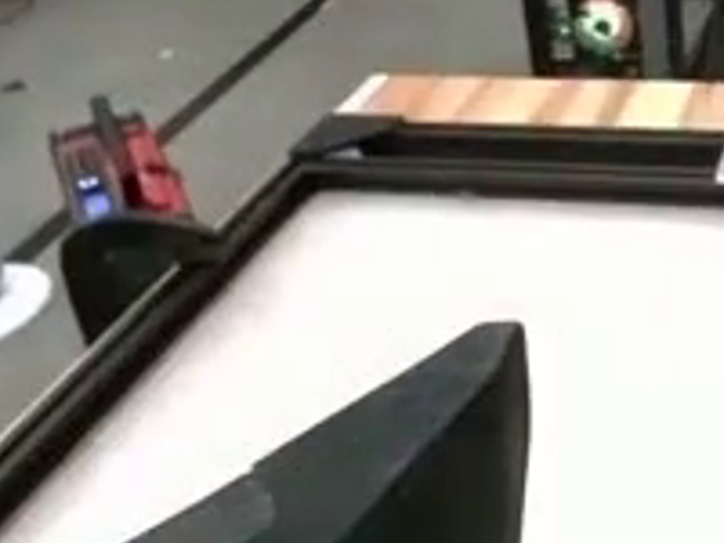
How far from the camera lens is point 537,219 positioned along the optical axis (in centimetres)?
74.3

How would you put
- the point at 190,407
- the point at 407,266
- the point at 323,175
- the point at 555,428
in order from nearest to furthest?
the point at 555,428
the point at 190,407
the point at 407,266
the point at 323,175

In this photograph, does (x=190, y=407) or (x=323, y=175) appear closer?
(x=190, y=407)

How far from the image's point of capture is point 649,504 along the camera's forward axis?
0.517 m

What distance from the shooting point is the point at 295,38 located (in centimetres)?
349.3

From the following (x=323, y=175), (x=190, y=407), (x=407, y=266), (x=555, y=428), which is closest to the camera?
(x=555, y=428)

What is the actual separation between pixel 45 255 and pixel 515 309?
2.136 m

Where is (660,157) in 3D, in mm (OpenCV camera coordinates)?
(195, -75, 759)

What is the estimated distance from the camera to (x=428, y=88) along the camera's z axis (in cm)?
93.3

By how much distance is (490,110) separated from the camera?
882mm

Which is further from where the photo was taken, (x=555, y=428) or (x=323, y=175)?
(x=323, y=175)

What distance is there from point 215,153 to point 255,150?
0.091m

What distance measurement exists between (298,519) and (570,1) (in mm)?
2347

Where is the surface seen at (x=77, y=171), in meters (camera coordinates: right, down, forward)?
(-0.440, -0.166, 2.084)

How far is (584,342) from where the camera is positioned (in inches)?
24.70

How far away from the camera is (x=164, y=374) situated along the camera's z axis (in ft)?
2.248

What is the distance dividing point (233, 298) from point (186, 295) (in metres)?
0.027

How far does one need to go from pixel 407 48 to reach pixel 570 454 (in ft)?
9.208

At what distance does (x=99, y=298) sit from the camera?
0.771 metres

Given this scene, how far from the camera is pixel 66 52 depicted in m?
3.714

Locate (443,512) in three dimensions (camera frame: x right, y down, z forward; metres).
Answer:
(0.006, 0.016, 0.082)

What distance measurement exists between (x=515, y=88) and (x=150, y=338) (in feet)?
1.160
